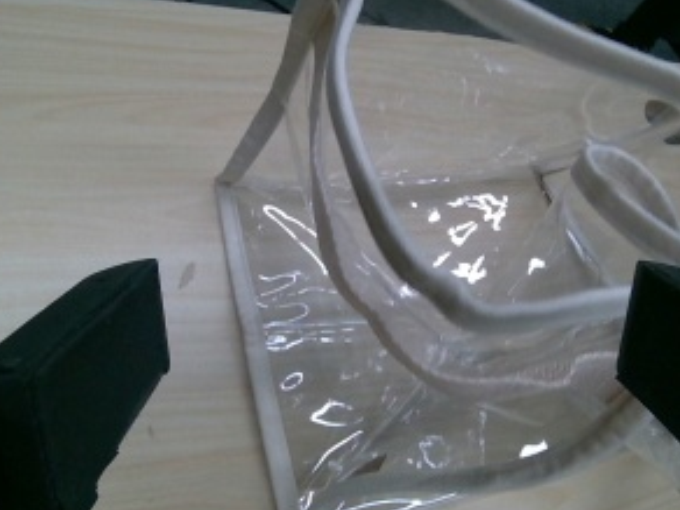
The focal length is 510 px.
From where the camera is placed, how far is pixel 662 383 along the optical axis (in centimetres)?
8.1

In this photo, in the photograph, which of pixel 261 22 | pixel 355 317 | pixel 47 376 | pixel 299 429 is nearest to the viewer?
pixel 47 376

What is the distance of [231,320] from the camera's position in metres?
0.269

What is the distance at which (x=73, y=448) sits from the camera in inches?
2.55

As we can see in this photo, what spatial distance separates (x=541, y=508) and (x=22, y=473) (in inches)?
10.96

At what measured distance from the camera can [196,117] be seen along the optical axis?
1.055 ft

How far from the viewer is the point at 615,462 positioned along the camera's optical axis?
0.966 feet

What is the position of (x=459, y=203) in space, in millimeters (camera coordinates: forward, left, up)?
(351, -84, 36)

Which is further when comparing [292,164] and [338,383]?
[292,164]

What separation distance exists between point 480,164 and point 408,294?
13.4 cm

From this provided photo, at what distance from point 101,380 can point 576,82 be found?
0.499m

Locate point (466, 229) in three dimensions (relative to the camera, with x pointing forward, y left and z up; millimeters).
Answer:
(343, -86, 17)

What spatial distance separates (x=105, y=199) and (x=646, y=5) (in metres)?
1.782

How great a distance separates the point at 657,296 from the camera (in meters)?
0.081

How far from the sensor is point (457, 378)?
0.287 m

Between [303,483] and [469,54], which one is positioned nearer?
[303,483]

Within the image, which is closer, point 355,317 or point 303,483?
point 303,483

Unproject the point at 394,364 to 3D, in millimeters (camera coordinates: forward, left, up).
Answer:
(282, -31, -61)

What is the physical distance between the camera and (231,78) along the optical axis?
346 mm

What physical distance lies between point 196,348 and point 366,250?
0.377 ft

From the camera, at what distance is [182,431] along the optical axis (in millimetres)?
238

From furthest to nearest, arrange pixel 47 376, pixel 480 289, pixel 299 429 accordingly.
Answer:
pixel 480 289 → pixel 299 429 → pixel 47 376

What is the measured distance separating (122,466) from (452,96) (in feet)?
1.117
